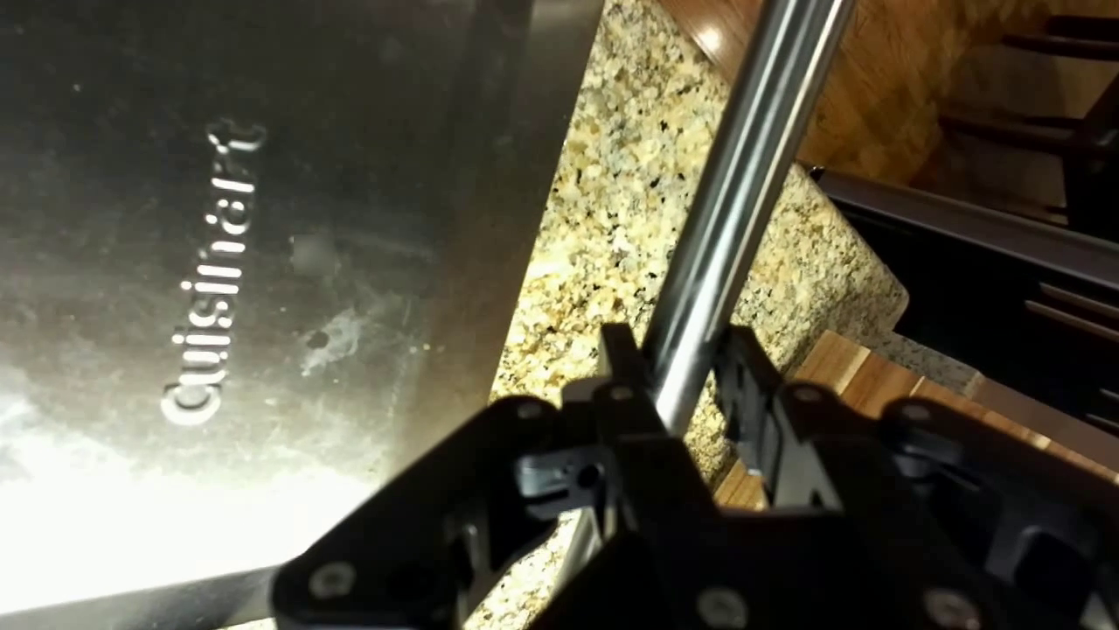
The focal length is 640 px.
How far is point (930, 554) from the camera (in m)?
0.08
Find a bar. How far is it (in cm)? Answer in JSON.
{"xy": [751, 176], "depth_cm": 14.6}
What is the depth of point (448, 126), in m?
0.20
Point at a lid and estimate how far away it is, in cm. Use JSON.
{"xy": [289, 218], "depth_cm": 18.8}
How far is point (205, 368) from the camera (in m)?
0.19
